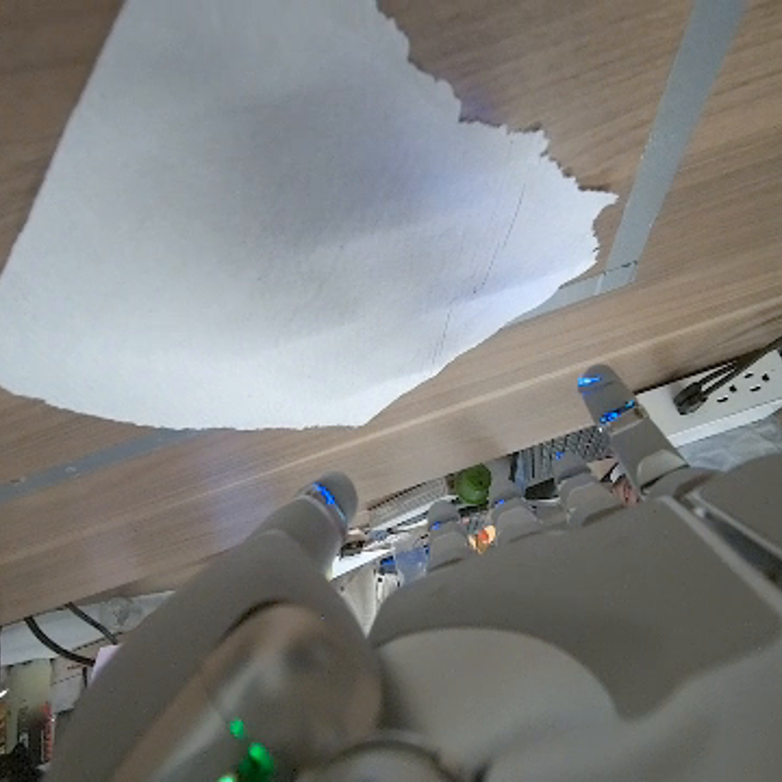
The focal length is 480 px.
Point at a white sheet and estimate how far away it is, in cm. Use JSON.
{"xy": [292, 235], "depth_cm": 16.5}
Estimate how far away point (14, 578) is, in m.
0.40
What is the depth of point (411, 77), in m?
0.13
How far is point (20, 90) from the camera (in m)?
0.11
